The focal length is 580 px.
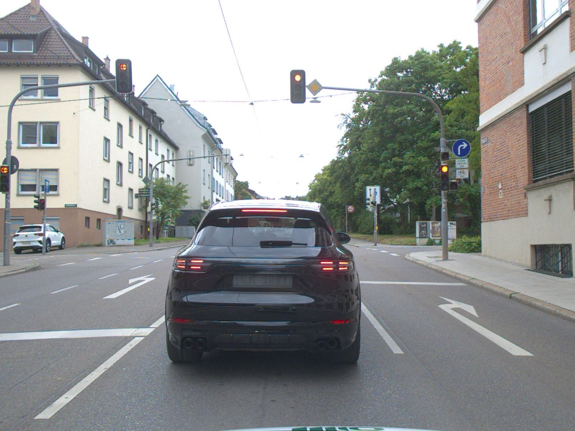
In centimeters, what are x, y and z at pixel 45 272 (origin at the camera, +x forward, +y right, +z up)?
(1824, -748, -169)

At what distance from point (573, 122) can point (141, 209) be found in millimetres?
43708

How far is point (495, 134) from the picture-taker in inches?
726

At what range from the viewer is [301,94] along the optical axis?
63.1 feet

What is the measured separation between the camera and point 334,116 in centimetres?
5546

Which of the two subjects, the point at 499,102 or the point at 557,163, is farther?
the point at 499,102

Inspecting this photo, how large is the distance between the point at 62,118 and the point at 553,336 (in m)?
35.7

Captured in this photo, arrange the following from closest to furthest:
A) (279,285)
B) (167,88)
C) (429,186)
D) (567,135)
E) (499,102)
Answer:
1. (279,285)
2. (567,135)
3. (499,102)
4. (429,186)
5. (167,88)

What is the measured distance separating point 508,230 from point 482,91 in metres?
4.96

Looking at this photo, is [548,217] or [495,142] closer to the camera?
[548,217]

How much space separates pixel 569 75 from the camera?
1341 cm

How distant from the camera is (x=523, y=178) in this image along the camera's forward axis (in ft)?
53.5

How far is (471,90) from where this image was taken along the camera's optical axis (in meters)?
24.8

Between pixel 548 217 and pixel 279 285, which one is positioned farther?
pixel 548 217

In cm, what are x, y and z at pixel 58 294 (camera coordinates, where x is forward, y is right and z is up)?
(1237, -481, -158)

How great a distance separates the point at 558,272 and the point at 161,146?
51.5 meters

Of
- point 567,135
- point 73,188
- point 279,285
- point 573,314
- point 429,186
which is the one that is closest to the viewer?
point 279,285

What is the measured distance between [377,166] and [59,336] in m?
40.4

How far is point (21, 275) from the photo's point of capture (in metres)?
17.5

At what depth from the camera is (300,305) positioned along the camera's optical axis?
17.3 feet

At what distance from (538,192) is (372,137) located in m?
29.3

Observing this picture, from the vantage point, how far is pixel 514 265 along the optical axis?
54.0 ft

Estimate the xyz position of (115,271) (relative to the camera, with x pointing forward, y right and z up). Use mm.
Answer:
(17843, -5235, -1624)
